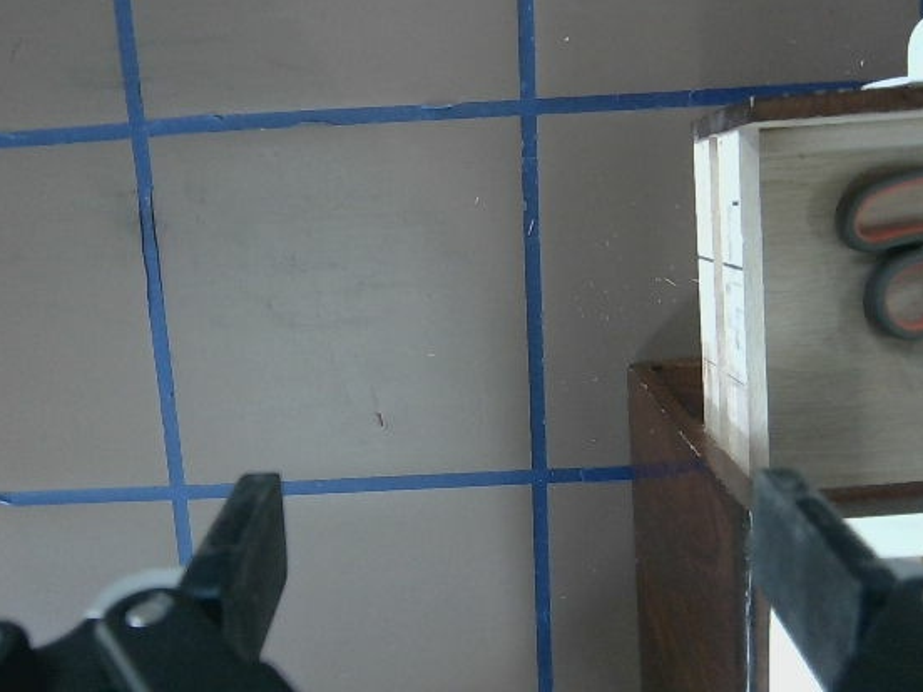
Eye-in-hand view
You're looking through the wrist camera. How would you move to aim straight at the scissors @ (917, 249)? Use a full sentence.
In its own frame, the gripper should go toward the scissors @ (917, 249) by 19.2 centimetres to the right and 1.5 centimetres up.
How far does the TCP still need to travel forward to reach the level of the scissors @ (917, 249)? Use a full sentence.
Along the gripper's pointing direction, the scissors @ (917, 249) lie ahead of the fingertips by 20.9 centimetres.
